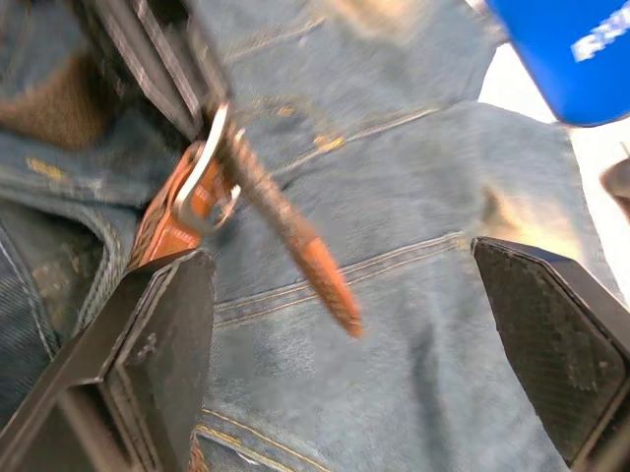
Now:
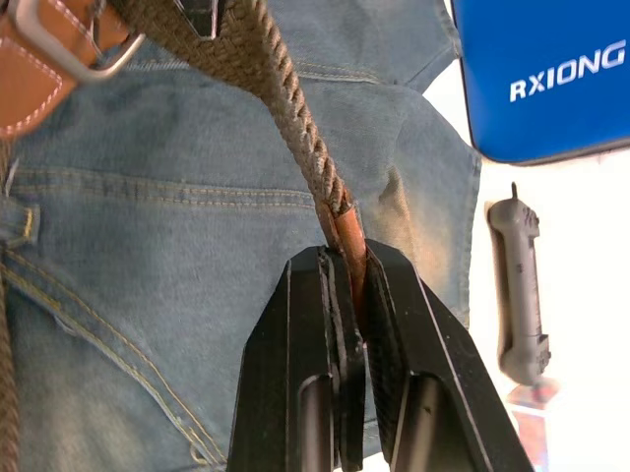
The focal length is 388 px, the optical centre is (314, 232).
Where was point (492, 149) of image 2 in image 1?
[580, 117]
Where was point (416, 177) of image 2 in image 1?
[510, 181]
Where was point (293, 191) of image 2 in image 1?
[398, 249]
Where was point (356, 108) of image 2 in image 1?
[428, 141]
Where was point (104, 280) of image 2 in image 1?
[266, 402]
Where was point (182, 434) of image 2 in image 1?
out of view
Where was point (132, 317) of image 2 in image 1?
[299, 429]
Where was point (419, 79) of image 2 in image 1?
[474, 82]
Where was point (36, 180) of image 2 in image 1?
hidden
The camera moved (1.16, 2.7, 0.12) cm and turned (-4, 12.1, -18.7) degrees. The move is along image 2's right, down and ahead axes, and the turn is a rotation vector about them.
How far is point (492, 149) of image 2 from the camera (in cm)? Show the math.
Same point in image 1: (580, 117)
Lens distortion: small
Without the rotation = (580, 117) rotated by (4, -12.1, 18.7) degrees = (501, 173)
Disparity in y = 173 − 149 = 24 px
Pixels from centre = 173 − 232 = -59 px
Depth = (focal length × move down − pixels from centre × move ahead) / disparity = (388 × 2.7 − (-59) × 0.12) / 24 = (1047.6 − (-7.08)) / 24 = 1054.68 / 24 = 43.9 cm
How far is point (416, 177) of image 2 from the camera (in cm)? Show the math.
Same point in image 1: (510, 181)
Lens distortion: small
Without the rotation = (510, 181) rotated by (4, -12.1, 18.7) degrees = (427, 207)
Disparity in y = 207 − 177 = 30 px
Pixels from centre = 207 − 232 = -25 px
Depth = (focal length × move down − pixels from centre × move ahead) / disparity = (388 × 2.7 − (-25) × 0.12) / 30 = (1047.6 − (-3)) / 30 = 1050.6 / 30 = 35.0 cm
